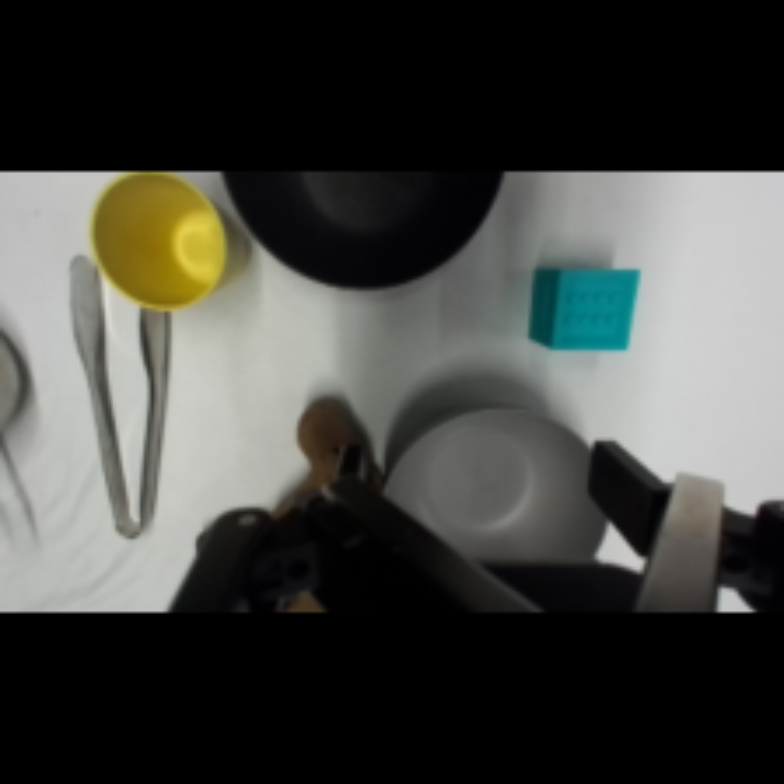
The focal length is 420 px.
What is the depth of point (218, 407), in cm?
35.8
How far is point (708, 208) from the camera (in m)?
0.32
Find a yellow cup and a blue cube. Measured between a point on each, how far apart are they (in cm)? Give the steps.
Yellow cup: pixel (159, 239), depth ≈ 30.7 cm
Blue cube: pixel (572, 309), depth ≈ 29.0 cm
Difference in the image plane ≈ 29.7 cm
Depth difference = 30.7 − 29.0 = 1.7 cm
Distance = √(difference in the image plane² + depth difference²) = √(29.7² + 1.7²) = 29.7 cm
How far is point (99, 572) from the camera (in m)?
0.40
